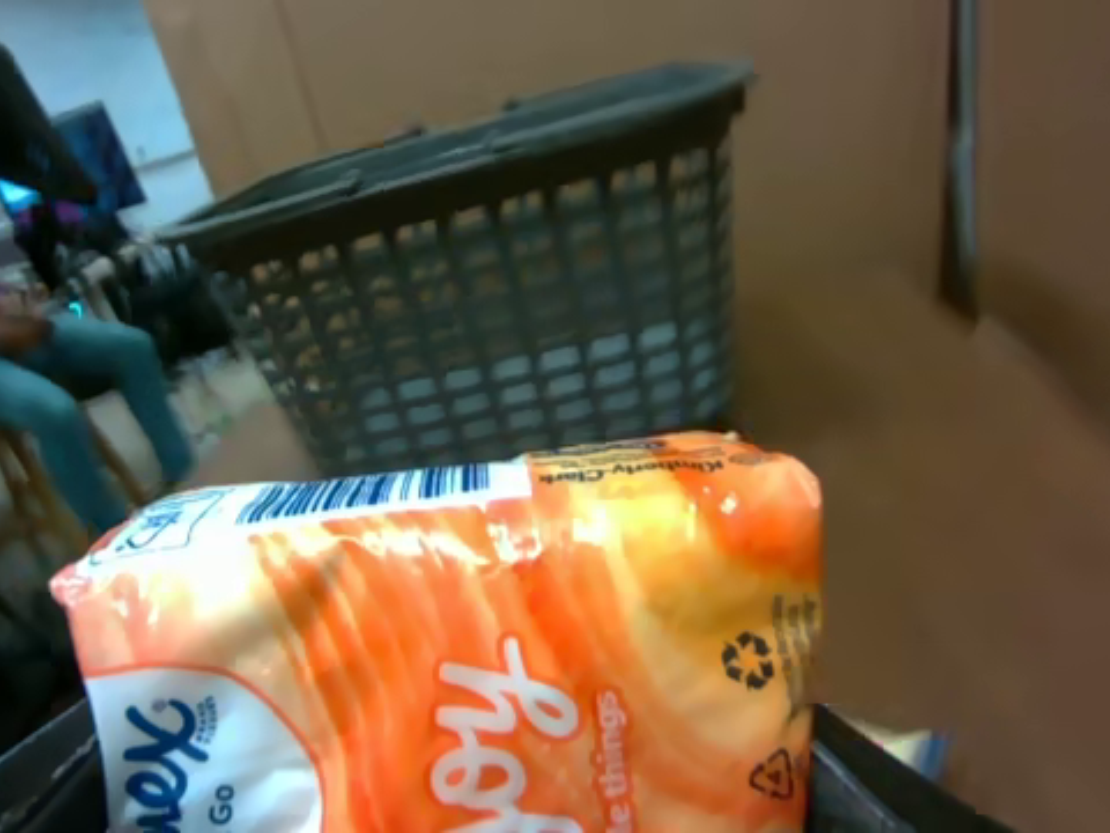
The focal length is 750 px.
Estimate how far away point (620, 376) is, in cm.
55.0
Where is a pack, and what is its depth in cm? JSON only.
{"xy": [459, 649], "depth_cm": 6.7}
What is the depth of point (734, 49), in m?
0.78
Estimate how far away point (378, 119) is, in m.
0.88
